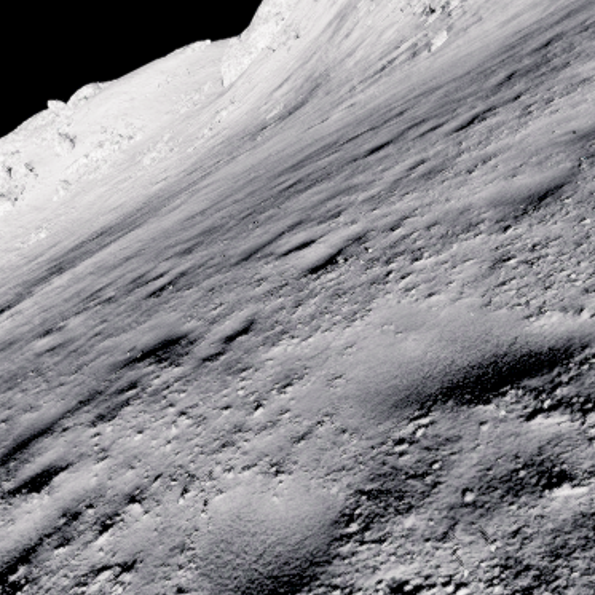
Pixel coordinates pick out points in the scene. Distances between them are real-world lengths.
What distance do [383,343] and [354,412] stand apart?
28.4 inches

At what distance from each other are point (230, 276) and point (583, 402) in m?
5.23

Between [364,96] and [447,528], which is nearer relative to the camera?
[447,528]

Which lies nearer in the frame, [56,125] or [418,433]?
[418,433]

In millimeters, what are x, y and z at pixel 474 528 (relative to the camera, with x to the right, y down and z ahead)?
(709, 941, 2375)

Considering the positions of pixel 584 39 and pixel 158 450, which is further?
pixel 584 39

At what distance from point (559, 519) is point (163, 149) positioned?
48691 millimetres

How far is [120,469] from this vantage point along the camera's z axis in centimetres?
405

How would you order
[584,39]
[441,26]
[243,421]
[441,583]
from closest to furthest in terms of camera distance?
[441,583] → [243,421] → [584,39] → [441,26]

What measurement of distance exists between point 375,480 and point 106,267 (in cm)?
1411

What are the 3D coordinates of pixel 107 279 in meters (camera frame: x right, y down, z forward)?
(-5.05, -0.49, 12.92)

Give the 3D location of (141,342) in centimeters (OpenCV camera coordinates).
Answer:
(-211, 57, 667)

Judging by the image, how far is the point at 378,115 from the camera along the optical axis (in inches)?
554

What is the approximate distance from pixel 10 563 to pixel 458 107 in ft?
32.3

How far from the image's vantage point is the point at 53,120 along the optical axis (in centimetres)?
6676

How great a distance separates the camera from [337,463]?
3.06m

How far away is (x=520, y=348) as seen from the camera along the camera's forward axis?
3231mm

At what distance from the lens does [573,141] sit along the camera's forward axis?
5748 millimetres

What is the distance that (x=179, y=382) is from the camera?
196 inches

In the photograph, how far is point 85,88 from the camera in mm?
68041

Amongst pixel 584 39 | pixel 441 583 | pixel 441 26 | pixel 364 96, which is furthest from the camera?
pixel 441 26

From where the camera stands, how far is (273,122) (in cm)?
3073

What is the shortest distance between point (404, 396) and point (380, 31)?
30.6 meters
